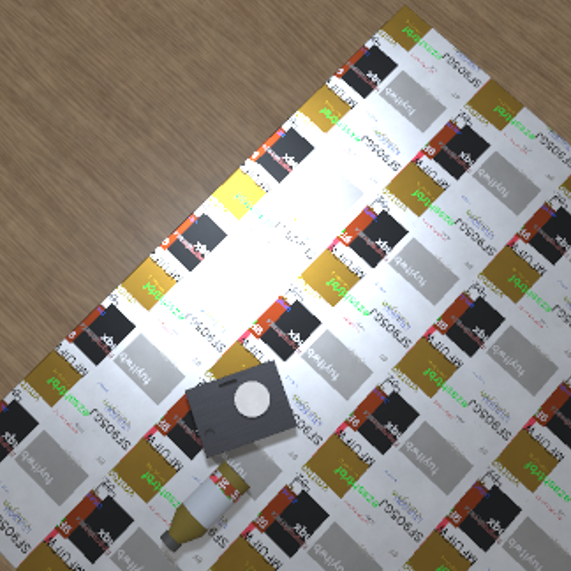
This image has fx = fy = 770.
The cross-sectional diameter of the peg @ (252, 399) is 5 centimeters.
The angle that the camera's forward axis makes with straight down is 12 deg.
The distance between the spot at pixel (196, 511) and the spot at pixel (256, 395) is 18 centimeters.
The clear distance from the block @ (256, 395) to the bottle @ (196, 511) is 1 centimeter.
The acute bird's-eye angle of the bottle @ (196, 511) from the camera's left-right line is 45 deg.
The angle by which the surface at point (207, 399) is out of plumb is 90 deg.
